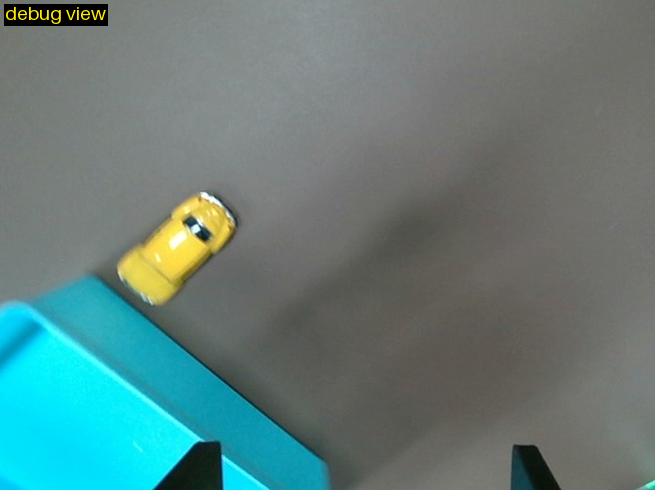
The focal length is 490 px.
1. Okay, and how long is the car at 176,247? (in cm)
The real-world length of the car at 176,247 comes to approximately 10.5 centimetres.
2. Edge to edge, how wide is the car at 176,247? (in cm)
The real-world width of the car at 176,247 is close to 4.5 centimetres.
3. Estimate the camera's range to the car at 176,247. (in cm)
From the lens, the car at 176,247 is about 39.9 centimetres away.
